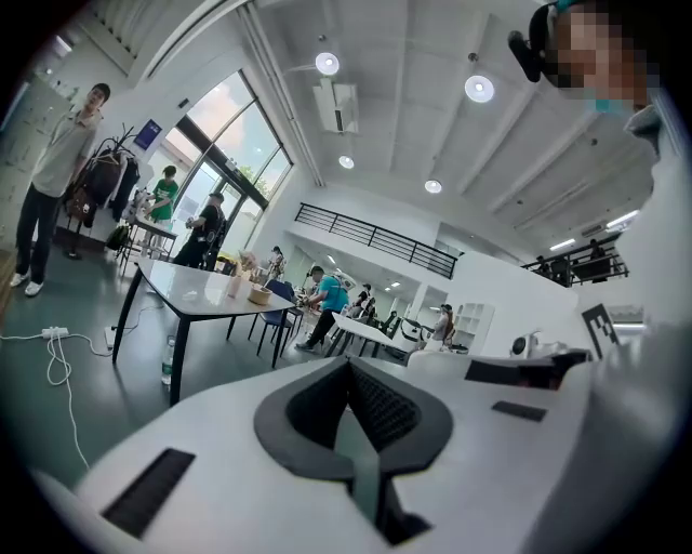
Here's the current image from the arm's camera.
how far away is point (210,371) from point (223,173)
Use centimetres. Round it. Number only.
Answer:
436
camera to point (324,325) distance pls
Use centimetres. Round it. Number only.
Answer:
250
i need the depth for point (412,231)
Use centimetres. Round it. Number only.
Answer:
577
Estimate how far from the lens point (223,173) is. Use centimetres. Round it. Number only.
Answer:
309
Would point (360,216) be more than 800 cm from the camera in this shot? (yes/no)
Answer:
no
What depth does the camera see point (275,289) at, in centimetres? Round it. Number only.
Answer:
212
